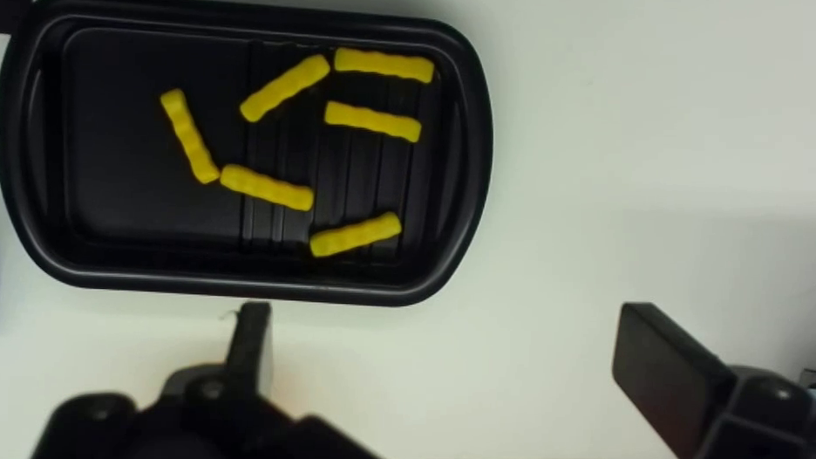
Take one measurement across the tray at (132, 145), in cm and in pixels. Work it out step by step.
Real span ≈ 15.5 cm
Edge pixels: (229, 295), (253, 5)
Span in pixels = √((253 − 229)² + (295 − 5)²) = 291 px
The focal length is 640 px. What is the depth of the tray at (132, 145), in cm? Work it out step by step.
Depth = focal length × real span ÷ span in pixels = 640 × 15.5 ÷ 291 = 34.1 cm
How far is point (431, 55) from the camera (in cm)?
34.4
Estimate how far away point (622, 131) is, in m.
0.368
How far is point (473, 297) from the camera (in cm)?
39.3
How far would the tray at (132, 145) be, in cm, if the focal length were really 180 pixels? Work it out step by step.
Depth = focal length × real span ÷ span in pixels = 180 × 15.5 ÷ 291 = 9.6 cm
